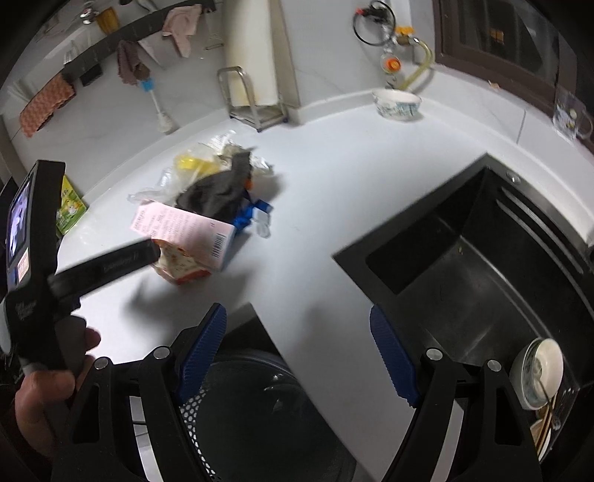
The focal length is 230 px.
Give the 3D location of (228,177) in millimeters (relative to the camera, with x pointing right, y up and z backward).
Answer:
(-81, 87, -247)

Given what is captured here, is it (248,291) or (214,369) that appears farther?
(214,369)

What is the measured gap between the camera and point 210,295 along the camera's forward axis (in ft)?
0.749

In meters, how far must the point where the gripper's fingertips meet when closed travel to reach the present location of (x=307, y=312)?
0.076

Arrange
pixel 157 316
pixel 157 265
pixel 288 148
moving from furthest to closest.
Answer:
pixel 288 148
pixel 157 265
pixel 157 316

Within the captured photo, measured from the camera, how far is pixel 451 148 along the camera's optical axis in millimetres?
340

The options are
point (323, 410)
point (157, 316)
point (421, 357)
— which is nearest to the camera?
point (421, 357)

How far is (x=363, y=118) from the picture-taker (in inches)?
17.54

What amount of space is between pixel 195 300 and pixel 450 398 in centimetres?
23.9

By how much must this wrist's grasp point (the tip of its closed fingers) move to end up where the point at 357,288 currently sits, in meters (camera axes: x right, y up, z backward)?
(0.055, 0.003, -0.080)

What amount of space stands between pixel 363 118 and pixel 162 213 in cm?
45.7

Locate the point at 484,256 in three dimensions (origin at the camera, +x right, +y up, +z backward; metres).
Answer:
(0.426, -0.009, -0.395)

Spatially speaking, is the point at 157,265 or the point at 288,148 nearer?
the point at 157,265

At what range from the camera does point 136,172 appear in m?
0.492

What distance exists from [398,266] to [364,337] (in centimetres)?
16.0

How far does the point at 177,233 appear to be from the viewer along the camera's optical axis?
26.6 centimetres

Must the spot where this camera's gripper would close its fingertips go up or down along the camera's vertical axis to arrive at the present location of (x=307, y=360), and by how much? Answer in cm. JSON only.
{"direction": "down", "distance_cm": 5.3}

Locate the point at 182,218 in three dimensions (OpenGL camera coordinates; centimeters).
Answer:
(-14.9, 4.4, -26.7)

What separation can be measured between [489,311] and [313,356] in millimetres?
414

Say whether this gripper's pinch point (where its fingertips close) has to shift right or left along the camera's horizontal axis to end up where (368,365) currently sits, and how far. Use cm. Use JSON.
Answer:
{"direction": "right", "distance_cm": 5.6}

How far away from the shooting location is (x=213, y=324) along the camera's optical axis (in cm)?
9.7

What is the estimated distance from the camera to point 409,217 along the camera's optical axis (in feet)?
0.825

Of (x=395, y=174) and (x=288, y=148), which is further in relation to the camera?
(x=288, y=148)

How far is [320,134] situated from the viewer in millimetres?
412

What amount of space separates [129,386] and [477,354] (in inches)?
19.32

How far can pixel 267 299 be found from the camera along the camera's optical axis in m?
0.217

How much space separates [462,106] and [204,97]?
67.9 centimetres
